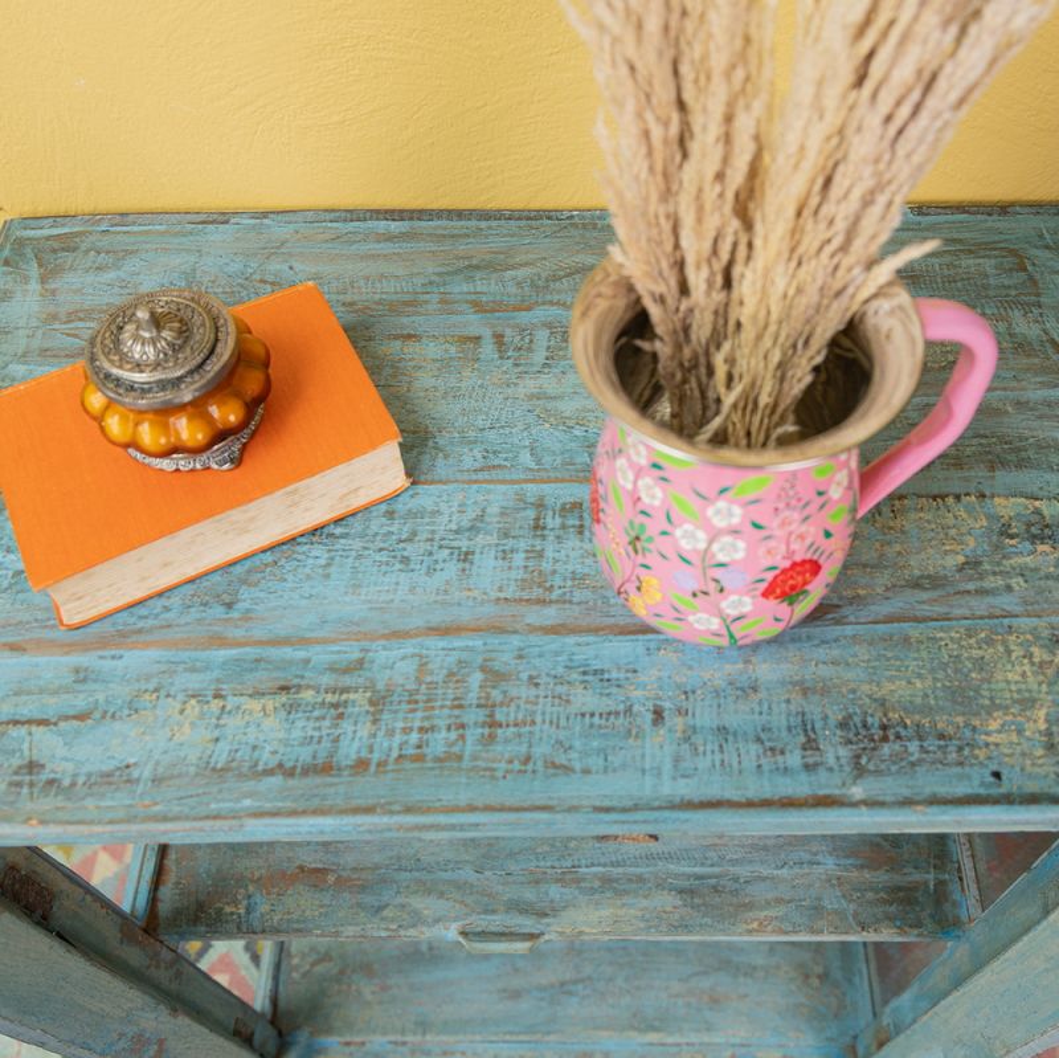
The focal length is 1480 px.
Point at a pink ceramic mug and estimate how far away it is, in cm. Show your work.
Pixel: (757, 501)
Opposite edges: (598, 556), (996, 350)
Size in pixels = √((996 - 598)² + (556 - 350)²) = 448 px
Real size ≈ 18.6 cm
Depth = focal length × real size / size in pixels = 1480 × 18.6 / 448 = 61.4 cm
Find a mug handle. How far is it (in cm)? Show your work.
Pixel: (948, 401)
Opposite edges: (863, 515), (977, 314)
Size in pixels = √((977 - 863)² + (515 - 314)²) = 231 px
Real size ≈ 9.6 cm
Depth = focal length × real size / size in pixels = 1480 × 9.6 / 231 = 61.5 cm
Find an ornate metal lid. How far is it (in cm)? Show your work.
Pixel: (162, 348)
Opposite edges: (89, 372), (234, 326)
Size in pixels = √((234 - 89)² + (372 - 326)²) = 152 px
Real size ≈ 6.9 cm
Depth = focal length × real size / size in pixels = 1480 × 6.9 / 152 = 67.2 cm
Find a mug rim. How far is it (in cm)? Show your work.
Pixel: (862, 424)
Opposite edges: (573, 358), (918, 384)
Size in pixels = √((918 - 573)² + (384 - 358)²) = 346 px
Real size ≈ 13.6 cm
Depth = focal length × real size / size in pixels = 1480 × 13.6 / 346 = 58.2 cm
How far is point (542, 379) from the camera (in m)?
0.81
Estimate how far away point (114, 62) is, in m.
0.85
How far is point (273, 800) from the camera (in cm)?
66.6
